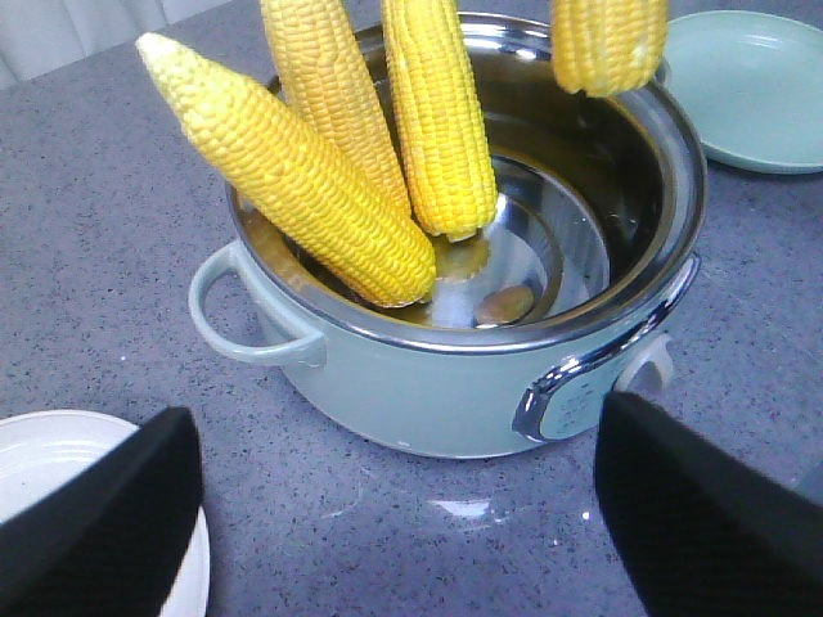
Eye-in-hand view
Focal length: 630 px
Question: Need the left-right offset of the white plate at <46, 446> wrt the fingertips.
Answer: 7.7 inches left

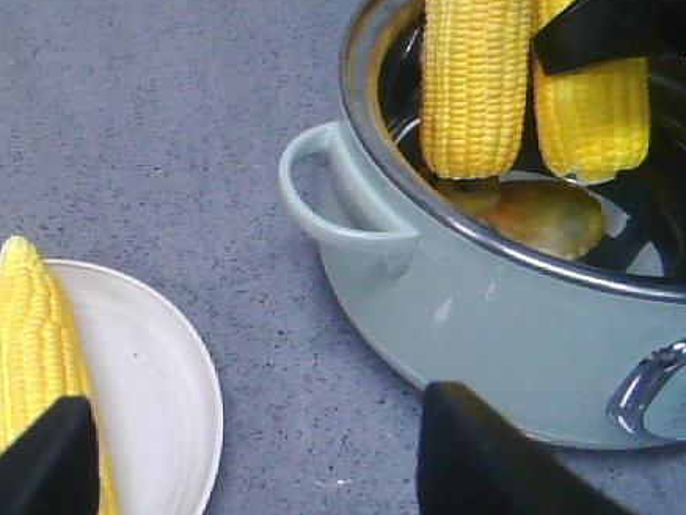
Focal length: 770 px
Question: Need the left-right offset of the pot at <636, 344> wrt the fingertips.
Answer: 5.5 inches right

